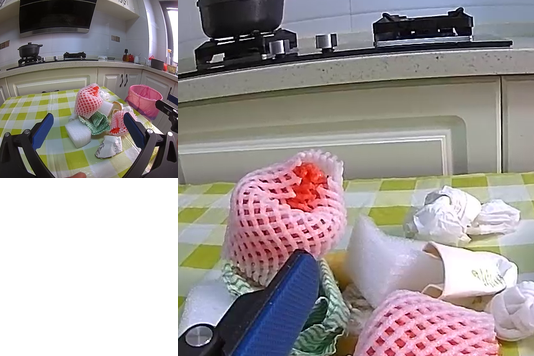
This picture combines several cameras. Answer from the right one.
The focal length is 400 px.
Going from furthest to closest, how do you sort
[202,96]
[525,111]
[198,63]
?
[198,63]
[202,96]
[525,111]

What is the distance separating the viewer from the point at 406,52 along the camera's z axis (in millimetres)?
591

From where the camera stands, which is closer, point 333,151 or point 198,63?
point 333,151

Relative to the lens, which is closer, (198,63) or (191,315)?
(191,315)

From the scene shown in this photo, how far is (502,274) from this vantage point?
0.309 m

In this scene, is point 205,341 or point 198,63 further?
point 198,63

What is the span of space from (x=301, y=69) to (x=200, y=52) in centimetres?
43.6

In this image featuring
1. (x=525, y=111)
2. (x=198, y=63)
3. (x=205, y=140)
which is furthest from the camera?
(x=198, y=63)

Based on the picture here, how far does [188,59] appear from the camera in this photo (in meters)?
1.321

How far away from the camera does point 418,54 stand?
0.580 metres

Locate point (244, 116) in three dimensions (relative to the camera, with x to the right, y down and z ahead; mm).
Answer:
(-211, -108, 712)

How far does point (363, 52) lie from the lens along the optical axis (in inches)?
25.78

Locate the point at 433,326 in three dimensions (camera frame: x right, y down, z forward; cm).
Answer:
(4.2, 8.9, 22.4)

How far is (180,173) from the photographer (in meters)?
0.808

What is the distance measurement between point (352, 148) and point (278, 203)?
0.411 m

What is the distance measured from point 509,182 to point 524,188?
1.31 inches

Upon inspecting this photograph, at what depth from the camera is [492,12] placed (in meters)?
1.054

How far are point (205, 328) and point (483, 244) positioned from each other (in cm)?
39.7

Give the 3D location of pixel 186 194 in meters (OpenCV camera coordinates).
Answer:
(-0.332, 0.037, 0.721)

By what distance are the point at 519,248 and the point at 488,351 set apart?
8.82 inches

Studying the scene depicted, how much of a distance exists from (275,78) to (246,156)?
173 millimetres

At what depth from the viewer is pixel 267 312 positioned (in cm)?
9.2

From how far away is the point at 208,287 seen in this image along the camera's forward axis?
307mm
